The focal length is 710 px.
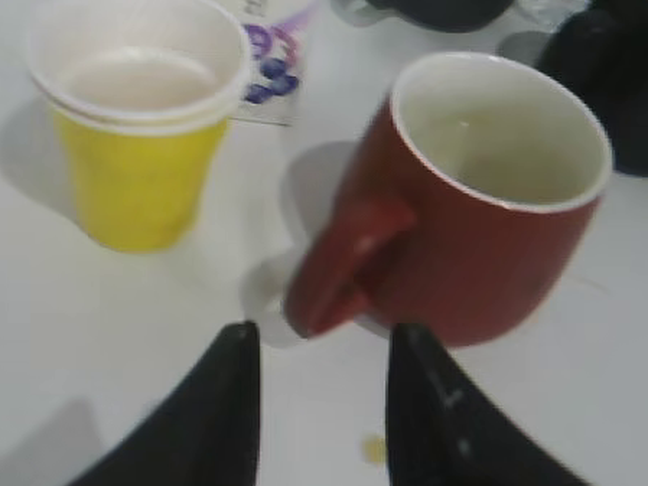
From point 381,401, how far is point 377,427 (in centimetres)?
1.0

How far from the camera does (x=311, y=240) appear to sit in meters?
0.299

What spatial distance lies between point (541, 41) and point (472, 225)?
0.835ft

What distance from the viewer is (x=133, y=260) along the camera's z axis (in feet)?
0.901

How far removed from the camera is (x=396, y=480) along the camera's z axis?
115 mm

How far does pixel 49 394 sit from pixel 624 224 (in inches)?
10.39

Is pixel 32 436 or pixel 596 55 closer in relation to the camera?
pixel 32 436

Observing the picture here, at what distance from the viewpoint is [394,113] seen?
0.233 meters

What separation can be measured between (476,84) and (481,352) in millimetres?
104

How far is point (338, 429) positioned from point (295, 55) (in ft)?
0.511

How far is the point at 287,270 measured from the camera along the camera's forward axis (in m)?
0.287

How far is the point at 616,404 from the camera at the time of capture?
0.922 feet

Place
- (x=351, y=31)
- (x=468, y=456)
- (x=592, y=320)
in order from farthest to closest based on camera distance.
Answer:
1. (x=351, y=31)
2. (x=592, y=320)
3. (x=468, y=456)

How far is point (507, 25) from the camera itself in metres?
0.434

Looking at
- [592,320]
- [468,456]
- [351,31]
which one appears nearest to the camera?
[468,456]

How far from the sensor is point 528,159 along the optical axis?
0.270 m

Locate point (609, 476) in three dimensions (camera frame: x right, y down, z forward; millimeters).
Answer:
(100, 81, 262)

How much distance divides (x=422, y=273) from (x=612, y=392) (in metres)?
0.101

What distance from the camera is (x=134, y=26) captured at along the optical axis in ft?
0.836

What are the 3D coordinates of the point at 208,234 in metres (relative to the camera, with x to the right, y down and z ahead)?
(-0.047, -0.004, 0.290)

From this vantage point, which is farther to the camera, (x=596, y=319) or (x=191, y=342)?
(x=596, y=319)

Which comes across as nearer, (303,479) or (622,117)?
(303,479)

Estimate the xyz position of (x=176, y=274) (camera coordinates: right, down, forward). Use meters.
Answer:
(-0.057, 0.012, 0.274)
